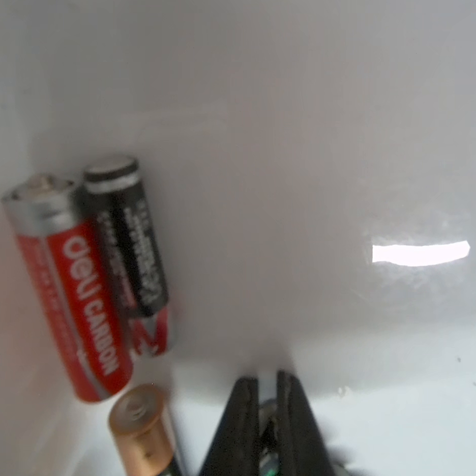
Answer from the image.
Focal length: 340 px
### Along the viewing direction, how far away is the red battery at pixel (47, 210)? Answer in a sentence.
The depth is 2.5 inches.

### In this picture, how far from the camera is the black-and-gold battery at pixel (141, 430)? Tell me briefly.
About 3.3 inches.

### what length is the red battery at pixel (47, 210)
Answer in a sentence.
My estimate is 1.9 inches.

